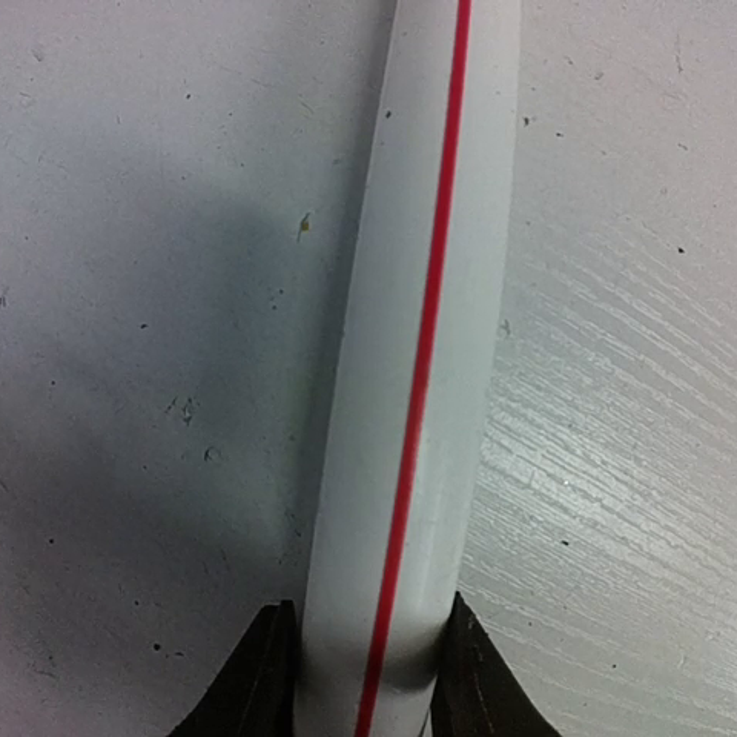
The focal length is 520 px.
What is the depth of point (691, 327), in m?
0.096
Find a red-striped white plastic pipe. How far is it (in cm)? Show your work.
Pixel: (421, 321)
Edge pixels: (339, 358), (487, 379)
Size in the image = √((487 − 339)² + (379 − 358)²) = 149 px
Actual size ≈ 2.6 cm
Distance = focal length × actual size / size in the image = 520 × 2.6 / 149 = 9.1 cm
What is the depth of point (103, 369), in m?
0.098
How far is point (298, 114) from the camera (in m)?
0.100
